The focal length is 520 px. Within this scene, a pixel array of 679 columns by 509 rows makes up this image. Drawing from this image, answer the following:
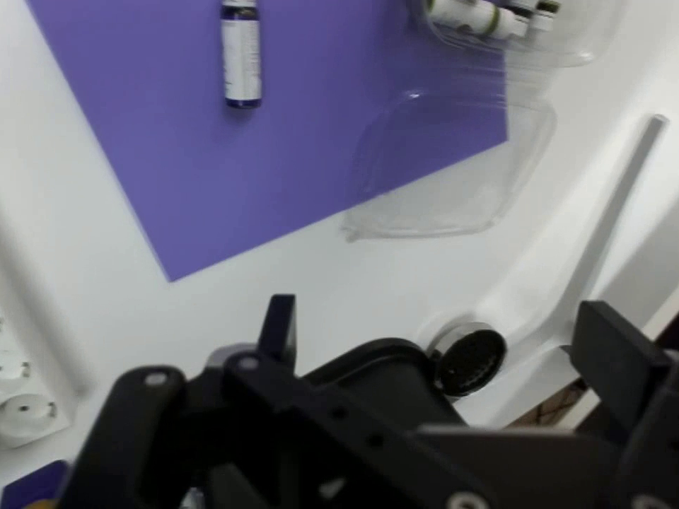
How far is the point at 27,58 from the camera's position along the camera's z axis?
319 mm

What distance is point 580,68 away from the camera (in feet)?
1.60

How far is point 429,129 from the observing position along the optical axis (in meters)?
0.45

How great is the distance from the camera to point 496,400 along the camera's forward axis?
67.1 cm

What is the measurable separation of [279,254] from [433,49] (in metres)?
0.21

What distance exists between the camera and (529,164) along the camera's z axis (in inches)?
20.30

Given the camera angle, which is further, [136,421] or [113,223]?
[113,223]

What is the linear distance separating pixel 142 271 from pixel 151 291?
19 millimetres

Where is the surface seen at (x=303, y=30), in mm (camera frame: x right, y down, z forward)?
(-26, -159, 369)

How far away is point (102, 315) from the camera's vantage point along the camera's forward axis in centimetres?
40.7

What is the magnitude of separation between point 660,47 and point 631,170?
12.5cm

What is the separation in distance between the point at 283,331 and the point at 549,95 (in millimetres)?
448

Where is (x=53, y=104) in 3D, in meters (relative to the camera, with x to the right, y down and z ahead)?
(-0.183, -0.096, 0.334)

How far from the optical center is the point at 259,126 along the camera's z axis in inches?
15.27

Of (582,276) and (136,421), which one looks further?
(582,276)

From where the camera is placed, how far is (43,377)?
36.9 cm

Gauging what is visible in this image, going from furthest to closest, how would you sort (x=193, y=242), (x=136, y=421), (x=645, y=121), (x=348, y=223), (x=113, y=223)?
(x=645, y=121) > (x=348, y=223) > (x=193, y=242) > (x=113, y=223) > (x=136, y=421)

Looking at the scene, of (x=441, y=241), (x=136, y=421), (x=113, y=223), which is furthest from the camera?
(x=441, y=241)

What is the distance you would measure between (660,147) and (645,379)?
560 millimetres

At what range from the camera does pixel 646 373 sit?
12.5 cm

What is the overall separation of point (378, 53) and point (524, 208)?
242 mm

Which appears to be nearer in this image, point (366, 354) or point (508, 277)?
point (366, 354)

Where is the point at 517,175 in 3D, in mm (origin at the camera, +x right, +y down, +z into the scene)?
(177, -78, 516)
